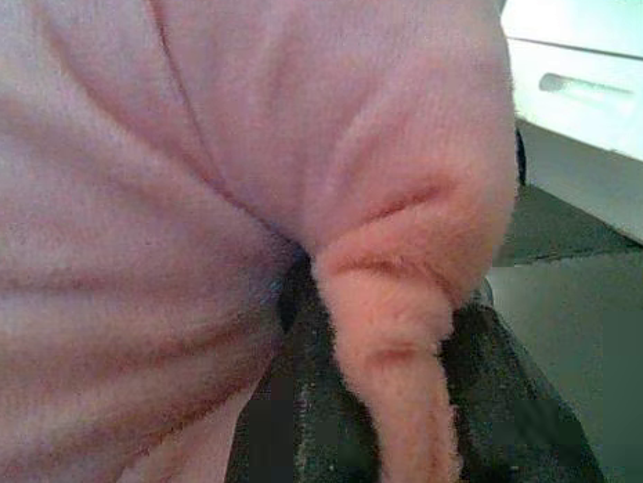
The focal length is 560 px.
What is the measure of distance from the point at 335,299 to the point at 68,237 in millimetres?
46

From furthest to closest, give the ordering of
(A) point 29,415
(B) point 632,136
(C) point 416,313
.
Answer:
1. (B) point 632,136
2. (A) point 29,415
3. (C) point 416,313

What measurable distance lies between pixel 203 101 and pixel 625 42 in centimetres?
49.5

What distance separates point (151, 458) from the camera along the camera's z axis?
0.294 ft

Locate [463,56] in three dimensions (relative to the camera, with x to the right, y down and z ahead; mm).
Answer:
(18, -23, 71)

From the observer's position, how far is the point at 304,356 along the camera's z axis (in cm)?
6.3

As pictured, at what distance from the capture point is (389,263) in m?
0.065

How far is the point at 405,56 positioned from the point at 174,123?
3.9 centimetres

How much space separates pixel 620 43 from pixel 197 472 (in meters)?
0.517

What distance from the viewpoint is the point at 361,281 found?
0.211 feet

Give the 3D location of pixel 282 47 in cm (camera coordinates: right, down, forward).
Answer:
(-0.5, -2.7, 7.8)

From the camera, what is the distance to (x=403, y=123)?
69 millimetres

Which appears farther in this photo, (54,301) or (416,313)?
(54,301)

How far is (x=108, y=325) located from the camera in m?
0.087

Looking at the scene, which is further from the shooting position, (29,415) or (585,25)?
(585,25)

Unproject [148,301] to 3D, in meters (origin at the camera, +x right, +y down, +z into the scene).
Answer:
(-0.027, 0.009, 0.090)

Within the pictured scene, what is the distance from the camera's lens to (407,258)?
6.4cm

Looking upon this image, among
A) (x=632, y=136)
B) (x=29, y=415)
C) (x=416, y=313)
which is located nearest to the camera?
(x=416, y=313)

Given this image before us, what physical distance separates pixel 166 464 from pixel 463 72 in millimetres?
73

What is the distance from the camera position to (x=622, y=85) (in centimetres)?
47.3

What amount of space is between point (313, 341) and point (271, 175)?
1.20 inches

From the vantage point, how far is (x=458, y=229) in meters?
0.063
